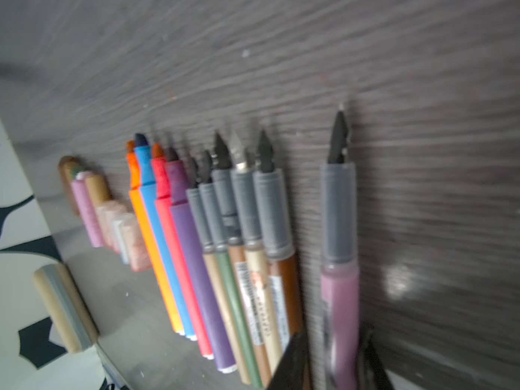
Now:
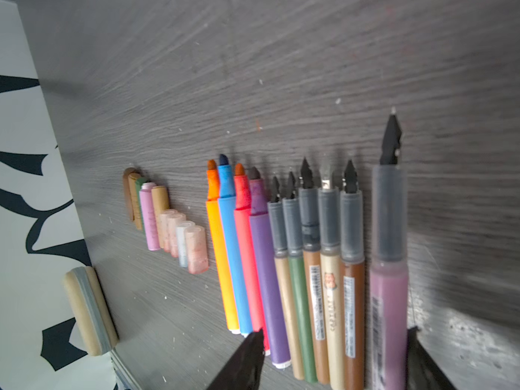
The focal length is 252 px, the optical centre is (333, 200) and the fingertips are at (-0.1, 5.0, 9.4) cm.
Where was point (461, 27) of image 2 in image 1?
out of view
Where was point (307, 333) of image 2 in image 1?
[246, 337]
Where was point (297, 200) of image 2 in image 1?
[214, 185]
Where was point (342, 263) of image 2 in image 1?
[266, 259]
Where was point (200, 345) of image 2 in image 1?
[164, 343]
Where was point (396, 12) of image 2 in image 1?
out of view
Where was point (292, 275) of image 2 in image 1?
[223, 273]
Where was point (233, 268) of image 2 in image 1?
[167, 266]
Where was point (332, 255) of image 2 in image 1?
[256, 250]
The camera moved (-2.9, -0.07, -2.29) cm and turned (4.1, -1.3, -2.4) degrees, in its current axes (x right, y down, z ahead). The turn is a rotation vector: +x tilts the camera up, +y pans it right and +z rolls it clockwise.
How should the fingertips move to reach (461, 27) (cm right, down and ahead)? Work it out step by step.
Same point in image 1: out of view, so can't triangulate
Depth by eye ≈ 8.3 cm
Right of the camera ≈ 4.2 cm
Down from the camera ≈ -5.4 cm
Offset = (right, down, depth) − fingertips = (4.2, -5.4, 8.3) − (-0.1, 5.0, 9.4) = (4.3, -10.4, -1.1) cm
If I closed now, would that point be between the fingertips? no
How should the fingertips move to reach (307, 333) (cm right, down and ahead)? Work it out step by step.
Same point in image 1: (246, 337)
Lens distortion: small
Without the rotation = (246, 337) rotated by (-4.1, 1.3, 2.4) degrees = (243, 356)
Disparity in x = 243 − 307 = -64 px
Pixels from centre = 243 − 333 = -90 px
Depth = (focal length × move right − pixels from centre × move ahead) / disparity = (252 × (-2.9) − (-90) × (-2.29)) / (-64) = (-730.8 − 206.1) / (-64) = -936.9 / (-64) = 14.6 cm
Right of the camera ≈ -1.5 cm
Down from the camera ≈ 7.2 cm
Offset = (right, down, depth) − fingertips = (-1.5, 7.2, 14.6) − (-0.1, 5.0, 9.4) = (-1.4, 2.2, 5.2) cm
If I closed now, would that point be between the fingertips? no
